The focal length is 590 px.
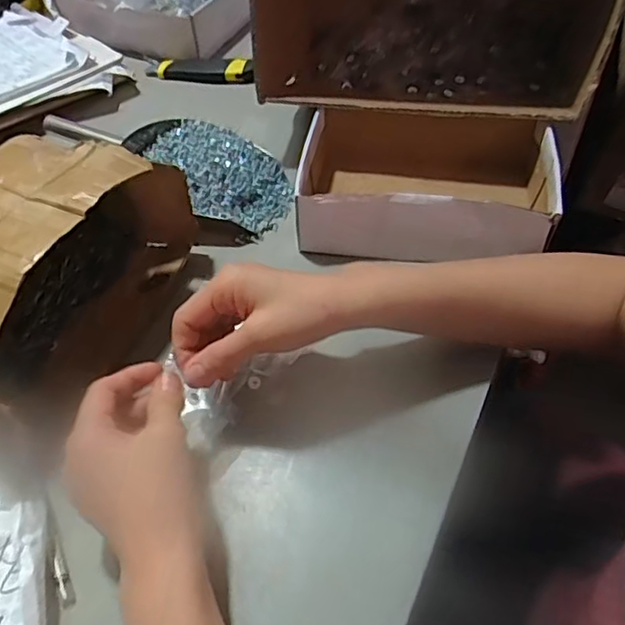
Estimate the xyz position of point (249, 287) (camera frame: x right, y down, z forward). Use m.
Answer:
(-0.043, -0.017, 0.396)

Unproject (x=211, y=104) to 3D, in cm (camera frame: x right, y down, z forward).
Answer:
(-13.5, -27.8, 78.4)

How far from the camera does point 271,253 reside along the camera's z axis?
1.864 ft

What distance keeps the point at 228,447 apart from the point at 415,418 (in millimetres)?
142

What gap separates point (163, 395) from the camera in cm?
37.6

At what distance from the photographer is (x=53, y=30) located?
0.78 m

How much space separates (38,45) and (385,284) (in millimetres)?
637

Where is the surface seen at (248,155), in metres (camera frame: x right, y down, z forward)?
(-0.066, -0.163, 0.609)

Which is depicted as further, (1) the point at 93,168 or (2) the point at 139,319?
(2) the point at 139,319

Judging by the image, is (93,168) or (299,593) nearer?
(299,593)

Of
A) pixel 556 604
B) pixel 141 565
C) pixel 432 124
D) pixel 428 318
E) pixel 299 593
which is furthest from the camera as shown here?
pixel 432 124

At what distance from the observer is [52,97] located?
0.70 meters

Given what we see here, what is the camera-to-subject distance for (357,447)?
436 millimetres

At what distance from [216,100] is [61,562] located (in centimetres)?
59.4

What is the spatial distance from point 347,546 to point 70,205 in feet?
1.00

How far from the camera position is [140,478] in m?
0.34

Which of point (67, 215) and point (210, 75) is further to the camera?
point (210, 75)

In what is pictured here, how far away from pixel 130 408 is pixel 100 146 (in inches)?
9.02

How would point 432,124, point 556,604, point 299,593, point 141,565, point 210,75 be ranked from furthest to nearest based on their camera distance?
point 210,75 > point 432,124 > point 556,604 > point 299,593 > point 141,565

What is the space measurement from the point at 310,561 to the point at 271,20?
0.52 m

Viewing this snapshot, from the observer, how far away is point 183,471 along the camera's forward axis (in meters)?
0.34

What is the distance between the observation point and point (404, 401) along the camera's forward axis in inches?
18.01

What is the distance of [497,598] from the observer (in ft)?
1.98
